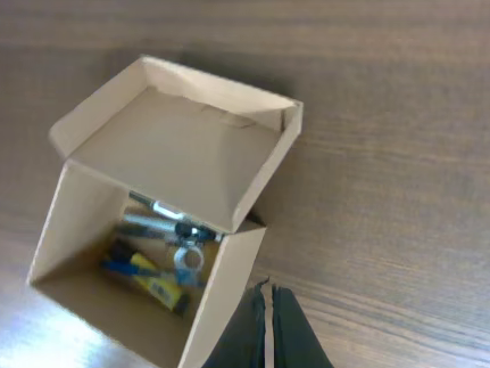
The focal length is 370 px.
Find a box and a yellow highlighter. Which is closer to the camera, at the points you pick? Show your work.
Box: pixel (179, 136), depth ≈ 38.5 cm
Yellow highlighter: pixel (126, 261), depth ≈ 43.6 cm
Depths: 38.5 < 43.6
Closer to the camera: box
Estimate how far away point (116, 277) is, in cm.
45.3
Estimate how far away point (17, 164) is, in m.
0.518
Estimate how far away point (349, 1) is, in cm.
38.1
